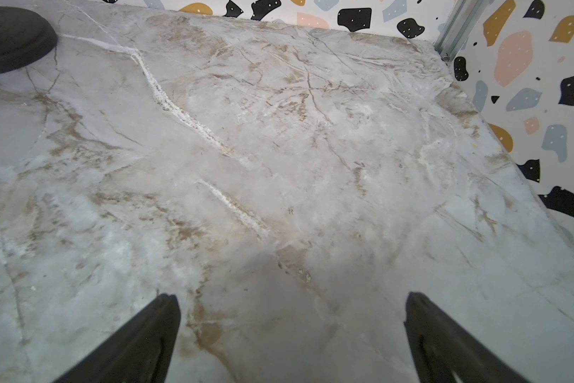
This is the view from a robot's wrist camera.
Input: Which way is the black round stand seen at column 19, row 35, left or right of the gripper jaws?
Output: Left.
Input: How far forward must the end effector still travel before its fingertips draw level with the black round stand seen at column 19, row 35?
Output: 21.1 cm.
